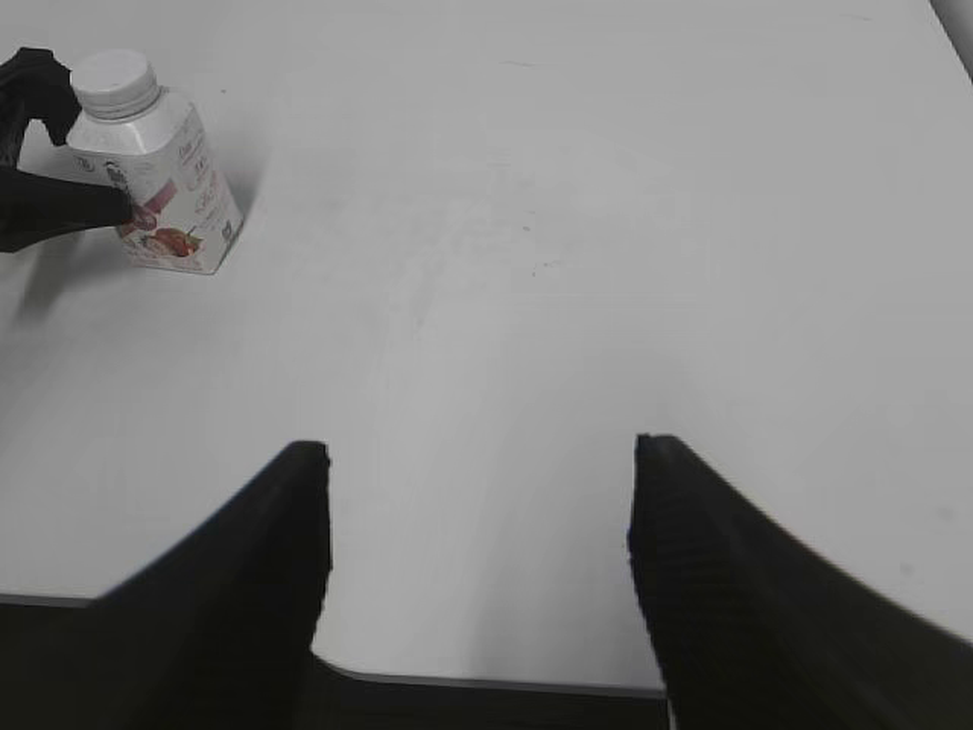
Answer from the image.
* **fingertip distance (the white cap):** 35 cm
* **TCP to the bottle along tool axis:** 30 cm
* **lateral move to align with the bottle:** 17 cm left
